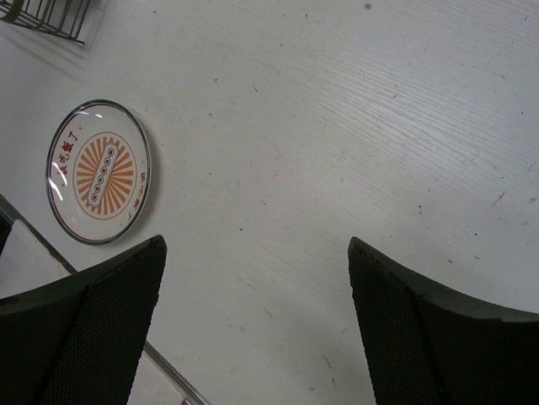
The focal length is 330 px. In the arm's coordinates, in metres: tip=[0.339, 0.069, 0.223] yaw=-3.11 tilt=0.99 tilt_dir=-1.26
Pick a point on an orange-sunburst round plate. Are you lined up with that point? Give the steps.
Orange-sunburst round plate: at (98, 162)
Spot straight below the gripper: (341, 232)
Error right in the image: about -0.349 m
Error up in the image: about 0.093 m
Image right, in the arm's axes = (cos(yaw), sin(yaw)) = (cos(-3.11), sin(-3.11)) = (-1.000, -0.032)
Image up, in the arm's axes = (-sin(yaw), cos(yaw)) = (0.032, -1.000)
Move = error right * image right + error up * image up = -0.349 * (-1.000, -0.032) + 0.093 * (0.032, -1.000) = (0.352, -0.082) m
Goal = tip + move = (0.339, 0.069) + (0.352, -0.082) = (0.691, -0.013) m
Length of the move = sqrt(0.352^2 + (-0.082)^2) = 0.361 m
Lined up (within 0.02 m)? 0.361 >= 0.02, so no
